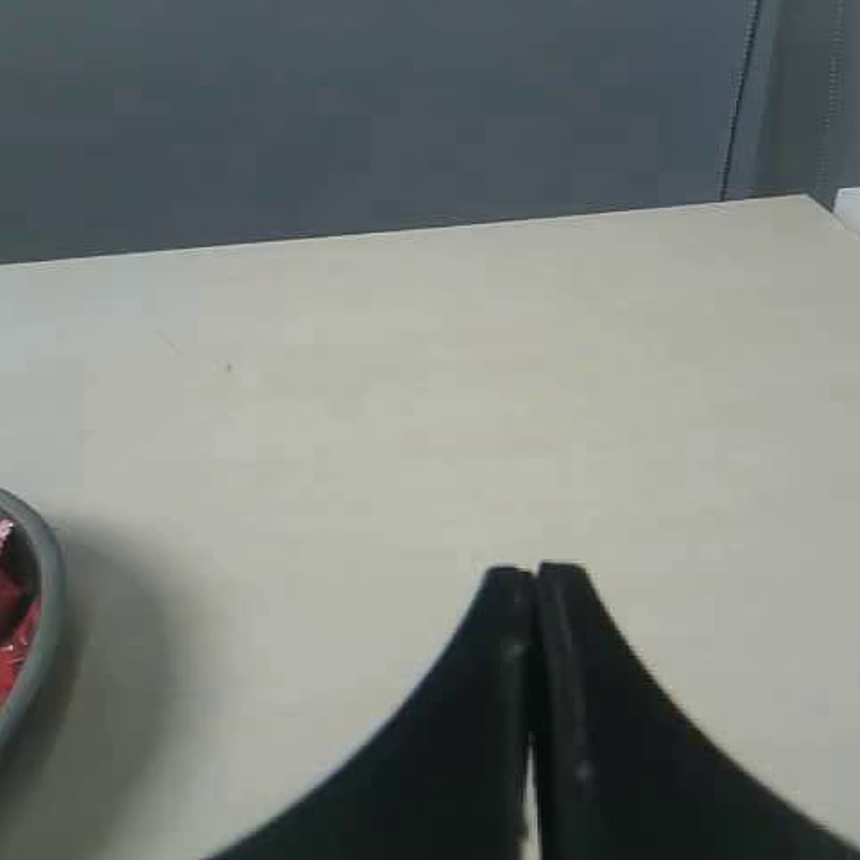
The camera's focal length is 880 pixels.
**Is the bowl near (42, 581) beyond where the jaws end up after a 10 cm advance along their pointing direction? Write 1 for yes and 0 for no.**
1

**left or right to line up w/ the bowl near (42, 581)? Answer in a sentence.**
With respect to the fingers, the bowl near (42, 581) is located on the left.

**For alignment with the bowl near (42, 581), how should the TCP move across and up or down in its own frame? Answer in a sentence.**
The in-plane displacement from the gripper axis to the bowl near (42, 581) amounts to 17.7 cm left and 10.5 cm down.

